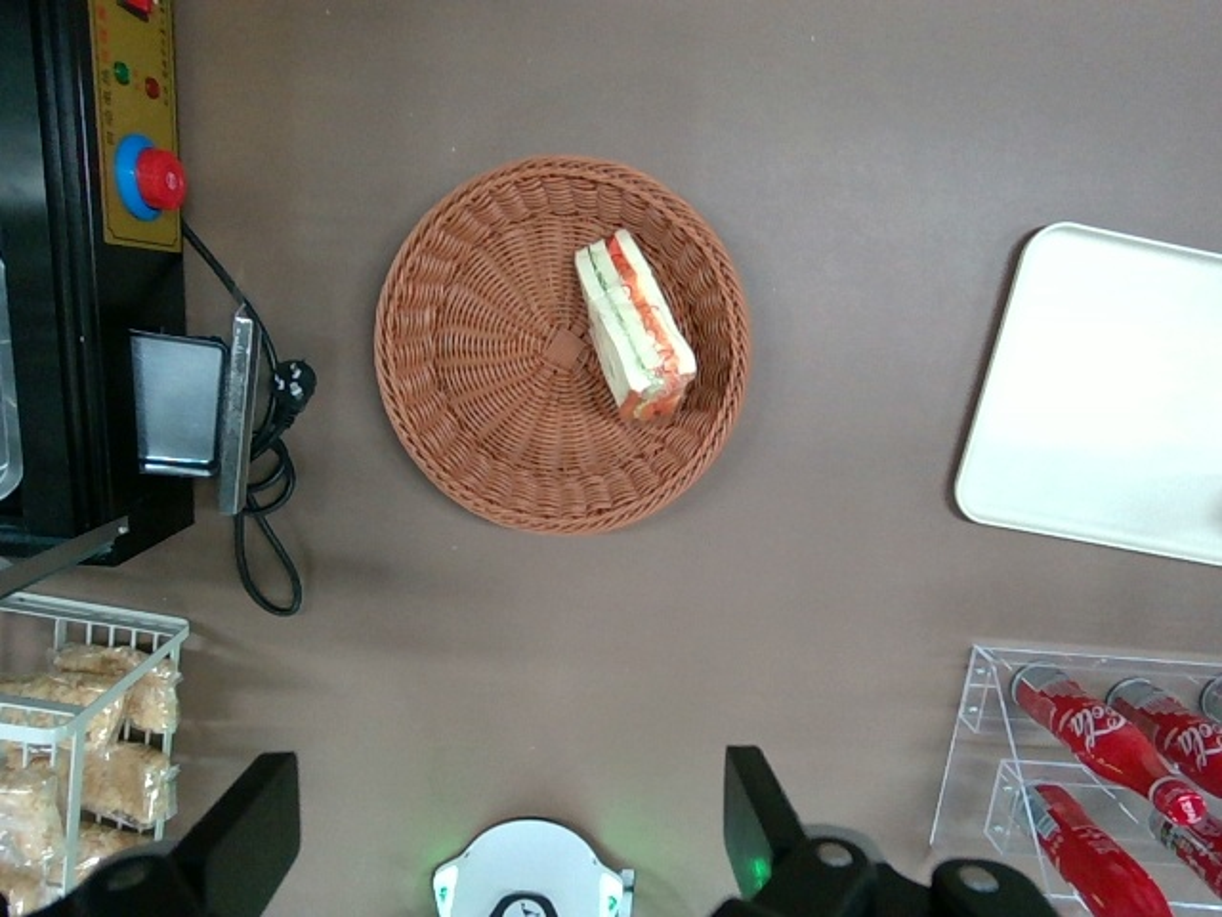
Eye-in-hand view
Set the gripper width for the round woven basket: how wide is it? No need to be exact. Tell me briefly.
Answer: It measures about 29 centimeters.
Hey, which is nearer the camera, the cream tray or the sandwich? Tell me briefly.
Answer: The sandwich is nearer the lens.
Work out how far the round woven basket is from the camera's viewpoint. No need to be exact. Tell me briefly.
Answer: Roughly 62 centimeters.
